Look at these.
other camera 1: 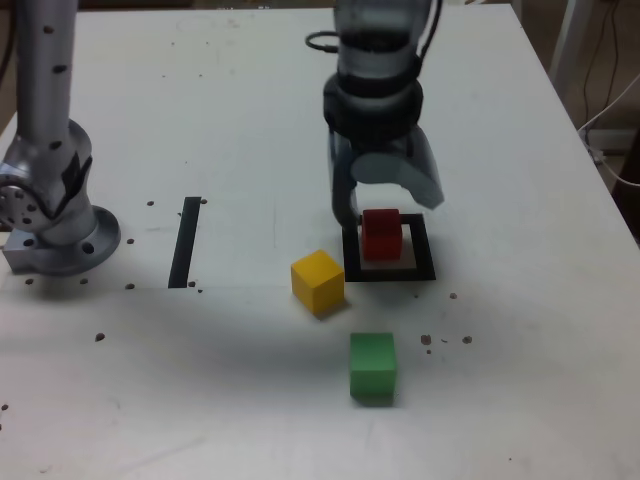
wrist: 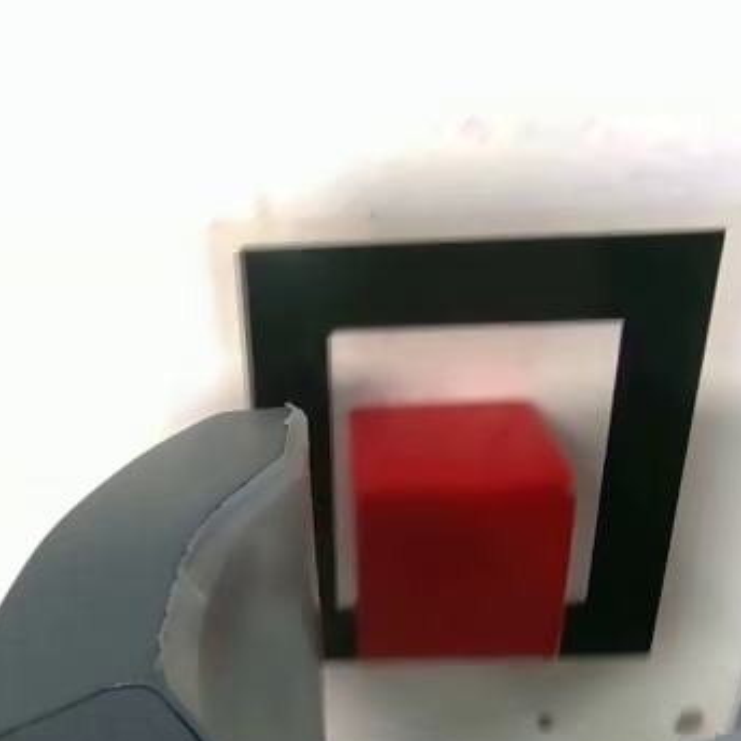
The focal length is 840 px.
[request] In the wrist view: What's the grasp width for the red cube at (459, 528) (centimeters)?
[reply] 4.1 cm
